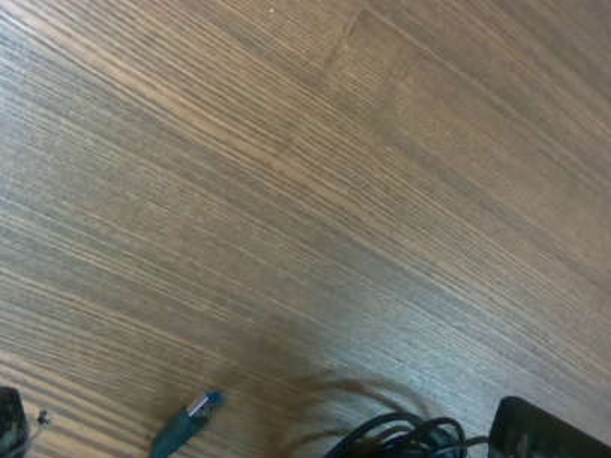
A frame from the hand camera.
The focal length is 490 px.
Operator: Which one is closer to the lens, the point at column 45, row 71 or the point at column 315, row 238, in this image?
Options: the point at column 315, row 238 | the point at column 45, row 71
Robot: the point at column 45, row 71
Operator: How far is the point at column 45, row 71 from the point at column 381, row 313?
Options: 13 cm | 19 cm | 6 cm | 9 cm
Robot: 19 cm
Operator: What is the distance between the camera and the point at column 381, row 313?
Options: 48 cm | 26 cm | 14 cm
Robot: 26 cm
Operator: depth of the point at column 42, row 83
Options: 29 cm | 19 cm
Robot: 19 cm
